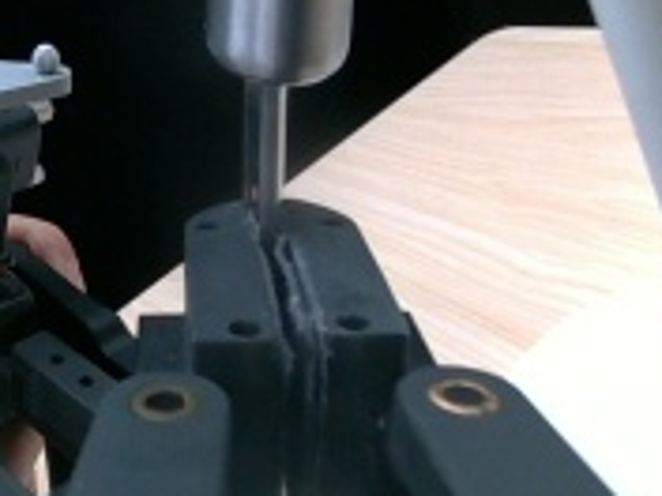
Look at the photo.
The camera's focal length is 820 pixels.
- Point column 332, row 396 — depth? Reply in plain English.
- Measured from the camera, point column 332, row 396 is 8.3cm away.
- The pole seen at column 652, row 88: less than 11cm from camera?
- No.
- Does the camera see point column 171, row 178 at a greater distance than point column 347, row 460?
- Yes.
- How much distance lies between point column 517, row 219 and the pole seen at column 652, row 88, point to point? Reply in plain English.
- Taking depth into account, point column 517, row 219 and the pole seen at column 652, row 88 are 27.9cm apart.
- Please report the distance between the lens and point column 517, row 219. Reply in plain English.
- Looking through the camera, point column 517, row 219 is about 49.6cm away.
